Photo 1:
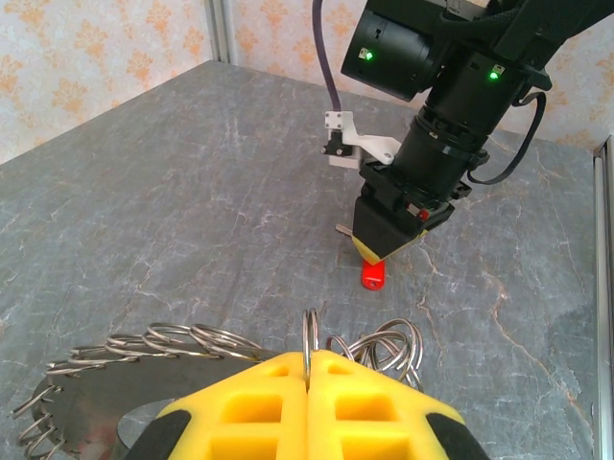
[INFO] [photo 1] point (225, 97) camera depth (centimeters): 65
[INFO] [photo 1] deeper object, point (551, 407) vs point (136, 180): point (136, 180)
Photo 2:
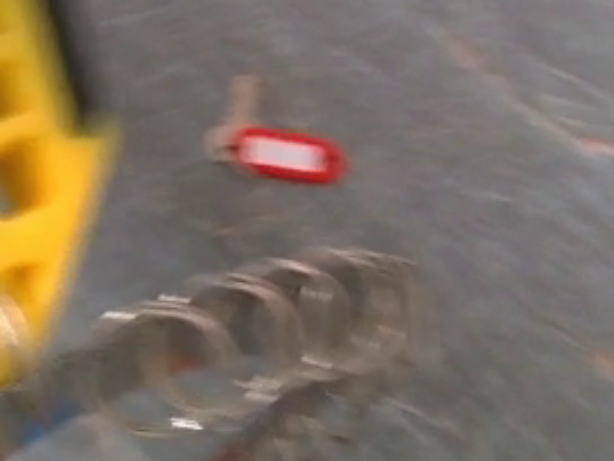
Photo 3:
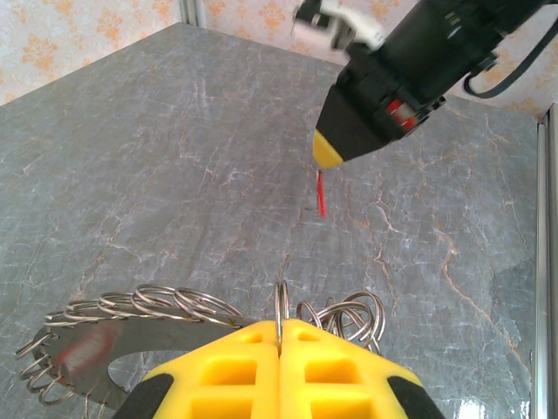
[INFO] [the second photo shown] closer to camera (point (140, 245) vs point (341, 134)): point (140, 245)
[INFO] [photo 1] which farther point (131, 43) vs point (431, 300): point (131, 43)
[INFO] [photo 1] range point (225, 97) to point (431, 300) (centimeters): 49
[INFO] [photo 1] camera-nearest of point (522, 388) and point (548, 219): point (522, 388)
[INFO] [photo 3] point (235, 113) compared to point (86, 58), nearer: point (235, 113)
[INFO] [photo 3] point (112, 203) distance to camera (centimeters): 37
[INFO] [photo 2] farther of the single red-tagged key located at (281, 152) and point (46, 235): single red-tagged key located at (281, 152)
